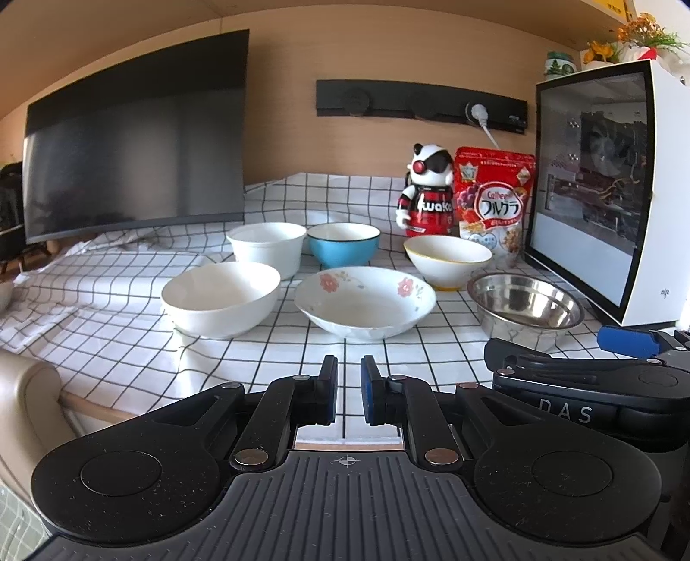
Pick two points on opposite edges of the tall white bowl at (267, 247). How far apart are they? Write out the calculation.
Physical size ≈ 14.0 cm
Opposite edges: (226, 237), (301, 255)
Size in the image = √((301 − 226)² + (255 − 237)²) = 77 px
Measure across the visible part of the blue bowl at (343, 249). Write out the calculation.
Physical size ≈ 12.6 cm
Opposite edges: (309, 245), (378, 245)
Size in the image = 378 − 309 = 69 px
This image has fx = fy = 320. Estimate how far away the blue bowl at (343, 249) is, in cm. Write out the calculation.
Depth = focal length × physical size ÷ size in the image = 320 × 12.6 ÷ 69 = 58.4 cm
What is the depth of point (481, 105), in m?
0.591
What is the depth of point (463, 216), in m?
0.610
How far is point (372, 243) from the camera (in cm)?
57.4
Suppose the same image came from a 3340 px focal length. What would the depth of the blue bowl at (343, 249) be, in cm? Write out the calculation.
Depth = focal length × physical size ÷ size in the image = 3340 × 12.6 ÷ 69 = 609.9 cm
